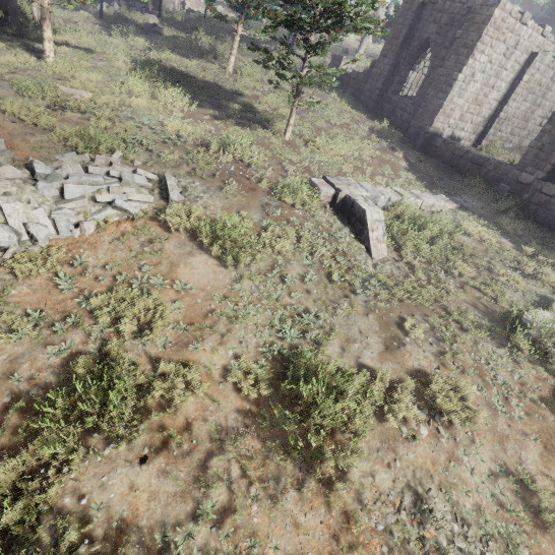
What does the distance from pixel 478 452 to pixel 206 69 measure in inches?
863

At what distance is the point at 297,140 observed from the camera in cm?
1402

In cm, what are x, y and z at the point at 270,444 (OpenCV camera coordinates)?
(-11, 255, 507)

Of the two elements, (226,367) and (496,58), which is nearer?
(226,367)

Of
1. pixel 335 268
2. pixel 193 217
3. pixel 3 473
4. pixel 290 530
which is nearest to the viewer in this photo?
pixel 3 473

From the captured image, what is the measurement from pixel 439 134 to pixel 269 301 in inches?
668

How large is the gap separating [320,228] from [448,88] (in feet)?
43.5

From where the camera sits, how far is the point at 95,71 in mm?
13442

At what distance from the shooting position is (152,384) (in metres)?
5.00

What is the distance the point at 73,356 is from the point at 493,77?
23205mm

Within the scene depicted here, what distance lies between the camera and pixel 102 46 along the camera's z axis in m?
17.5

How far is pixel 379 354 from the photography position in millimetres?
7235

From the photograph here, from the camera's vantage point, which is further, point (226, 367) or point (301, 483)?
point (226, 367)

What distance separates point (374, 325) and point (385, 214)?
5.23m

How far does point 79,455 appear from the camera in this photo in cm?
415

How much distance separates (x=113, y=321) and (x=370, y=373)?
510 centimetres

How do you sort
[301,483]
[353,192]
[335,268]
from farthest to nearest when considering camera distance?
[353,192] > [335,268] > [301,483]

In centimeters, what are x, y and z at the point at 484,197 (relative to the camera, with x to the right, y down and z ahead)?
(910, -355, 1471)

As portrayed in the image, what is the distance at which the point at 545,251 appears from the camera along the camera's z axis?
12.0 meters

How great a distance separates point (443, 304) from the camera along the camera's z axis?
8.92 m

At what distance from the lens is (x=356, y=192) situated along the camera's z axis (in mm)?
10866

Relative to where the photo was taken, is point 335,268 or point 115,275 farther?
point 335,268

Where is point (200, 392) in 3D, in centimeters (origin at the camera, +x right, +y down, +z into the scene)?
(-125, 186, 528)
